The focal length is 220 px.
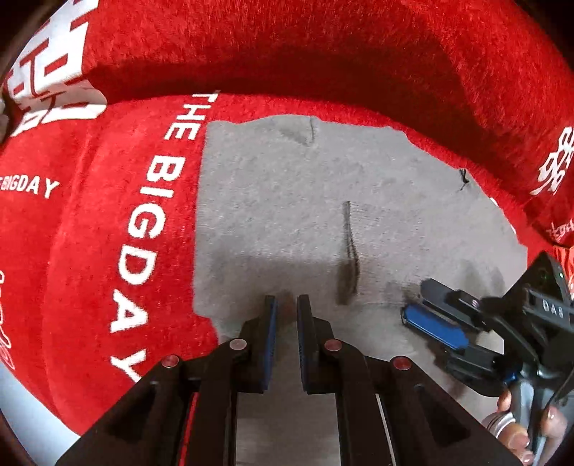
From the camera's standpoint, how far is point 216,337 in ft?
0.427

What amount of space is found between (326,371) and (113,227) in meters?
0.186

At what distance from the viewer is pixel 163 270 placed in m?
0.140

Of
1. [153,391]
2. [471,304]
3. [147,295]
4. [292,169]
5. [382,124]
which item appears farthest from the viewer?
[382,124]

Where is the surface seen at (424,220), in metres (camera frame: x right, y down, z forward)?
(0.130, -0.022, 0.185)

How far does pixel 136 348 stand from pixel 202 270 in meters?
0.080

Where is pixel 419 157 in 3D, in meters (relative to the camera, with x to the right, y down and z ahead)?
(0.151, -0.100, 0.214)

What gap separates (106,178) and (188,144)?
9.2cm

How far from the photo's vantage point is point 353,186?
18.0 cm

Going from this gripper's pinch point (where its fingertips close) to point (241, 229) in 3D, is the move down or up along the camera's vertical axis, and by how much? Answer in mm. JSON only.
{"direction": "up", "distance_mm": 44}

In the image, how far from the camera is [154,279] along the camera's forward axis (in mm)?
137

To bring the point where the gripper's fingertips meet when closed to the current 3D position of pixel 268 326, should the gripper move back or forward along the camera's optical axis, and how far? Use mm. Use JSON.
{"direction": "back", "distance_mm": 32}

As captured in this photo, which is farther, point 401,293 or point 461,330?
point 401,293

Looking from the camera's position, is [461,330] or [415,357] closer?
[461,330]

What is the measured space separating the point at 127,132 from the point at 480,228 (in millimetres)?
428

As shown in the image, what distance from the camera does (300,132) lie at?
184 mm

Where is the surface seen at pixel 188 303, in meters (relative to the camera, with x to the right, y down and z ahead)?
(-0.068, 0.041, 0.135)

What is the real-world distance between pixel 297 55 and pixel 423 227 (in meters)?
0.200

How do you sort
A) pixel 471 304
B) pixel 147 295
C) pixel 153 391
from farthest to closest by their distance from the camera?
pixel 147 295 > pixel 471 304 > pixel 153 391

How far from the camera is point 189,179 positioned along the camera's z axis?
6.47 inches

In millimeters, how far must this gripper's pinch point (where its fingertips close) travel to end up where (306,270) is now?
30

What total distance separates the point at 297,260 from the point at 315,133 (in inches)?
4.68

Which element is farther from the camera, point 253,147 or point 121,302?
point 253,147

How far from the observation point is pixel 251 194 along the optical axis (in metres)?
0.161

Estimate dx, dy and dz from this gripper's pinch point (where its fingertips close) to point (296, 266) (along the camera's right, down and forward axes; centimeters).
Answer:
(0.5, -1.9, 2.2)

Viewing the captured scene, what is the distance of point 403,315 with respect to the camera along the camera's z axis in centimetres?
15.2

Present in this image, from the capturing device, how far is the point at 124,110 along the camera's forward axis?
188 millimetres
